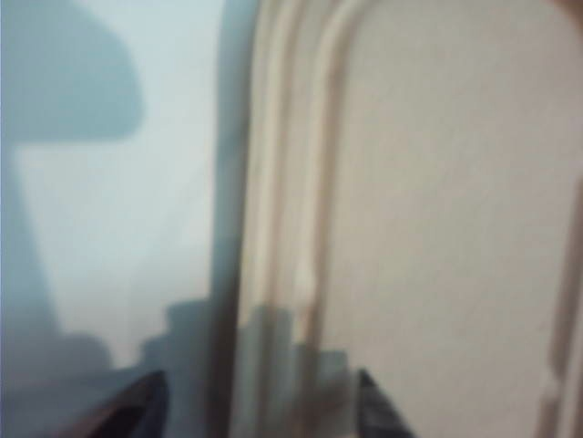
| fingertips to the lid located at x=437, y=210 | Right 4.8 cm; up 2.5 cm; forward 3.9 cm |
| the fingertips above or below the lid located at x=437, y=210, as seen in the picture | Below |
